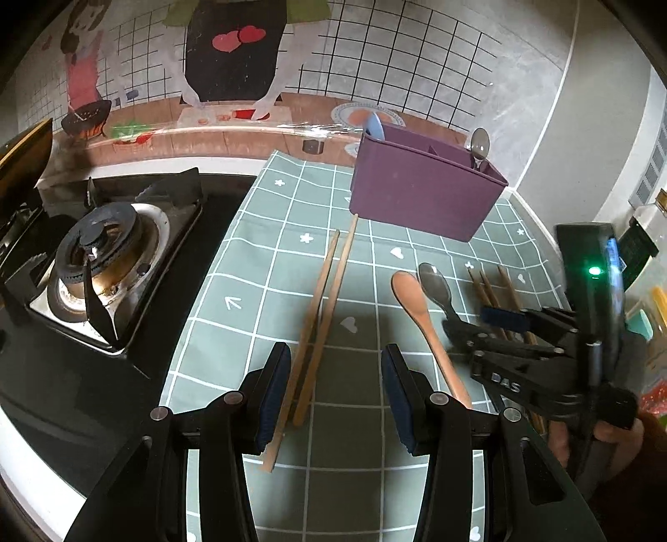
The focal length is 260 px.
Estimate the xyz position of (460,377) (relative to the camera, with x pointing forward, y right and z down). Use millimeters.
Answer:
(189, 107, 82)

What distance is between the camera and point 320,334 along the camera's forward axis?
19.8 centimetres

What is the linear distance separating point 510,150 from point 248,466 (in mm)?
555

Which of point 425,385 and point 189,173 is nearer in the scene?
point 425,385

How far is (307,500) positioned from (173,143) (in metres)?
0.520

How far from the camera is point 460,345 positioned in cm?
21.1

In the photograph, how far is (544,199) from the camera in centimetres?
31.5

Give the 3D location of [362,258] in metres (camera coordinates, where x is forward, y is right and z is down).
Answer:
(0.261, 0.029, -0.024)

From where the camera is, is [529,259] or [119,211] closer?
[119,211]

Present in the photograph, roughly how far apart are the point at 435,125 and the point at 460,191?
0.161 m

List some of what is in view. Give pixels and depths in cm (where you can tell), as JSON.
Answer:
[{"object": "purple utensil holder", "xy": [421, 192], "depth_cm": 27.1}, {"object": "blue utensil", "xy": [374, 126], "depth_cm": 22.1}, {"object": "gas stove", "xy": [100, 259]}, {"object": "mat", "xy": [250, 292], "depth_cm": 20.8}]

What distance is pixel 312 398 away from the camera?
0.536ft

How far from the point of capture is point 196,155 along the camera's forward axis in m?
0.363

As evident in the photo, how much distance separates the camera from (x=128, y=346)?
0.490 ft

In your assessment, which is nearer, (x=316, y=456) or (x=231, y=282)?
(x=316, y=456)

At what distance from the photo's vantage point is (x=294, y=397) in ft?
0.527

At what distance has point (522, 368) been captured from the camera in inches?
4.43

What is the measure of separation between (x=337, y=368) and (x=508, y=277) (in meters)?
0.266
